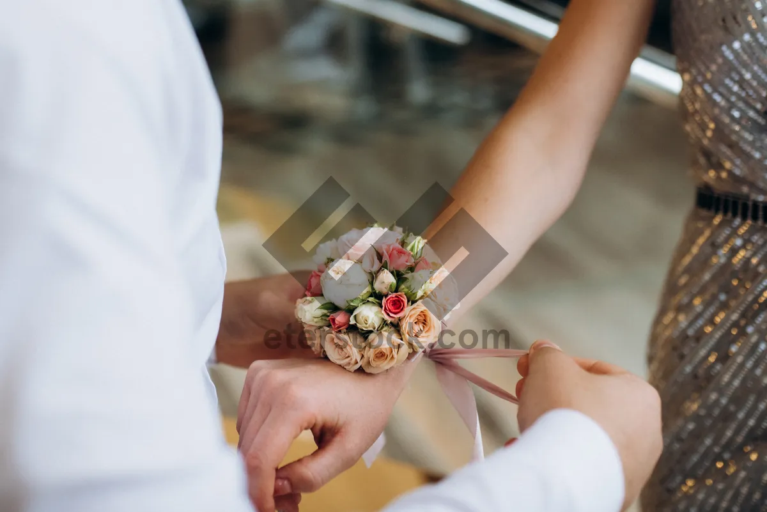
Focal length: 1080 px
How wide is the cream rose at <419, 327>, for grasping purposes? 0.034 m
width of the flower arrangement at <375, 299>? 0.110 m
How much distance lies between the white rose at <364, 241> and the flower arrangement at <375, 299>, point to point? 0.043 m
If you measured the white rose at <364, 241> with a tape, what would you get along its longest side? 0.047 m
